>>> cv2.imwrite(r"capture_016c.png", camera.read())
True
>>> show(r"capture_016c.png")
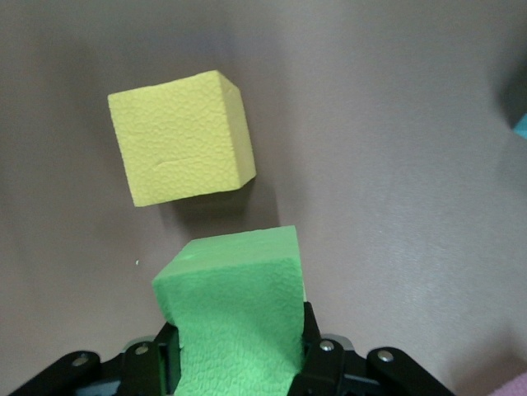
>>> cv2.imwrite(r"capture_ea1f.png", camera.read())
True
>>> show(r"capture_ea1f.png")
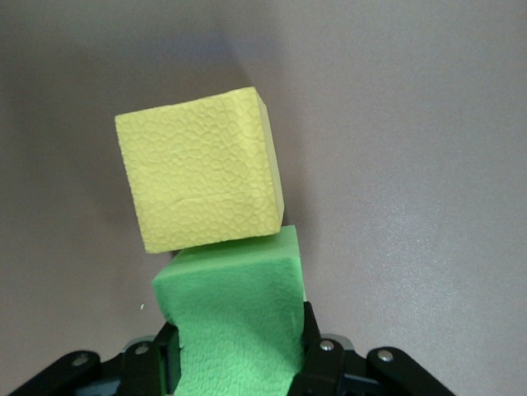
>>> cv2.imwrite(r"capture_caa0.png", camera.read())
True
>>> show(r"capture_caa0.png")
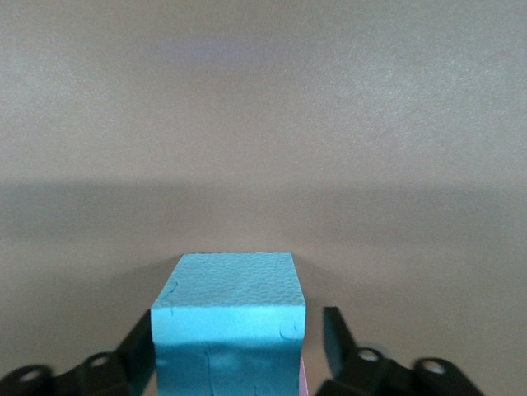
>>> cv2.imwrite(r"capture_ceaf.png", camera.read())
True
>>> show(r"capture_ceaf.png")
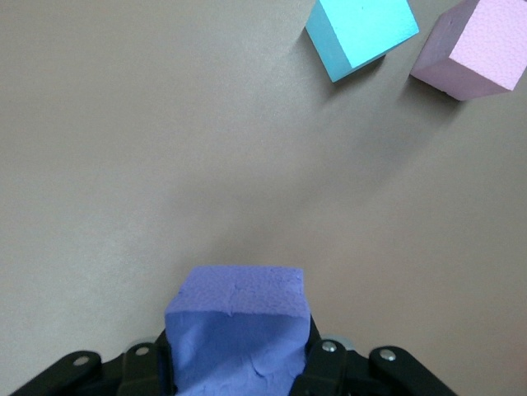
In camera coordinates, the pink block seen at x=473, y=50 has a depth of 25.3 centimeters.
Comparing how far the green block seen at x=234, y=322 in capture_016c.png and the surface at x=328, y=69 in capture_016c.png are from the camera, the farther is the surface at x=328, y=69 in capture_016c.png.
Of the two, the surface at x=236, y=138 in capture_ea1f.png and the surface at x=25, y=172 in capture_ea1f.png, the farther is the surface at x=25, y=172 in capture_ea1f.png.
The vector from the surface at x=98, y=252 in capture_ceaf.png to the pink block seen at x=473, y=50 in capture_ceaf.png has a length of 39.1 centimeters.
